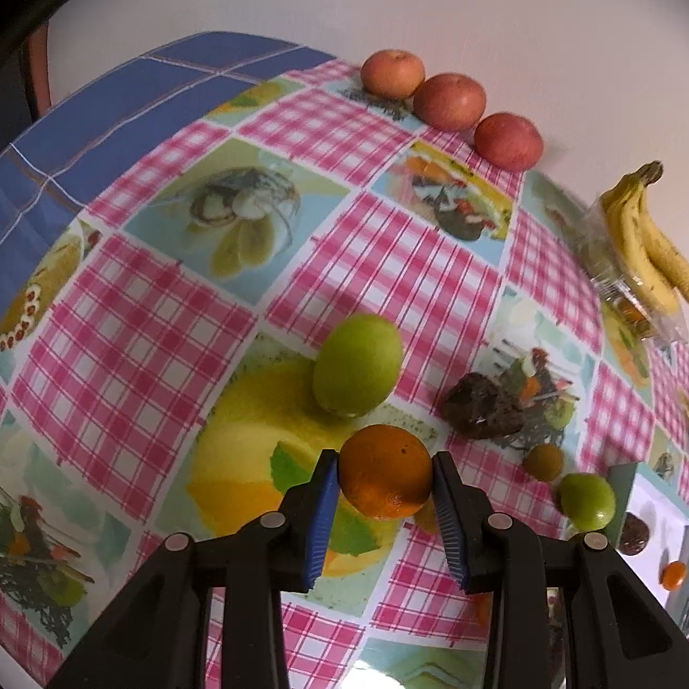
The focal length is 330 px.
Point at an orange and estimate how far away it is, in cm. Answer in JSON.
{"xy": [383, 465], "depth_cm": 10.6}
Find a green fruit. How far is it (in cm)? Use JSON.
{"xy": [360, 360], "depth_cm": 14.1}
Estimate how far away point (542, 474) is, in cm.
18.5
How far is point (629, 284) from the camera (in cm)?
25.6
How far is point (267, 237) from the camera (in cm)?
17.8
